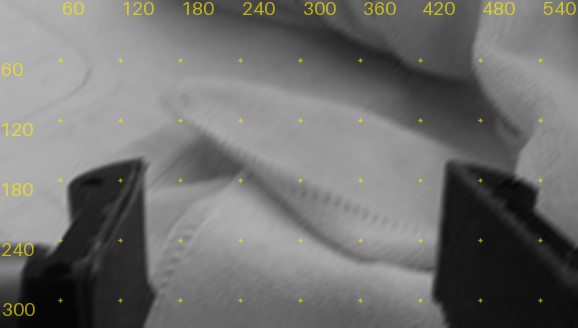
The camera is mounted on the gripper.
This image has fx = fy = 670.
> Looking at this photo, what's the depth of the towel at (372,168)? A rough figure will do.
20 cm.
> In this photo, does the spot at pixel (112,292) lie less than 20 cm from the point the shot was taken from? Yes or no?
Yes.
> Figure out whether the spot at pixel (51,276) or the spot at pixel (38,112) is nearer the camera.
The spot at pixel (51,276).
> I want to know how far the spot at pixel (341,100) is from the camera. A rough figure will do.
27 cm.
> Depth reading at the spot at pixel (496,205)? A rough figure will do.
9 cm.
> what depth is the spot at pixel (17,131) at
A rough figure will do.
21 cm.
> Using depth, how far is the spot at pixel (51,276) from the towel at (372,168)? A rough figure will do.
14 cm.
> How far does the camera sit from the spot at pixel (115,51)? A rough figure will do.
26 cm.
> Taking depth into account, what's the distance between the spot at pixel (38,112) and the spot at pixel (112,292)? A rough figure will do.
16 cm.
